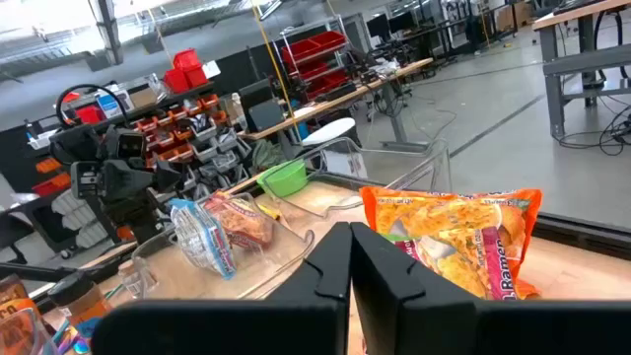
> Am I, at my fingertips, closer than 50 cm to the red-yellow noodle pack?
yes
